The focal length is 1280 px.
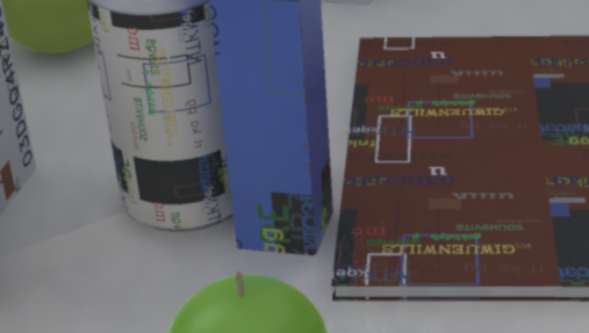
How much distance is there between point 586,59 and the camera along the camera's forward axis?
72.8cm

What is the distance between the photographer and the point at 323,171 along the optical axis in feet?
1.97

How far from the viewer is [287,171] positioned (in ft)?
1.89

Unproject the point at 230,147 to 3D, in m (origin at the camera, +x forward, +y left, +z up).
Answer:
(0.577, 0.029, 0.008)

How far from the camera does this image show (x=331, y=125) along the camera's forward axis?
701mm

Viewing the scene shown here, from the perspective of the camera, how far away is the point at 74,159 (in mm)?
688

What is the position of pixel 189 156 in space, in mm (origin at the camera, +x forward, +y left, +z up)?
(597, 48, 5)

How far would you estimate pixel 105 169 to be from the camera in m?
0.68

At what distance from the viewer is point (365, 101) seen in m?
0.70

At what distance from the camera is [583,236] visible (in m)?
0.58

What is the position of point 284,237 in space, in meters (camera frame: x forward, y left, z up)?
(0.597, 0.005, -0.033)

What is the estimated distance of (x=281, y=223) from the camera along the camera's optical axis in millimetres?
593
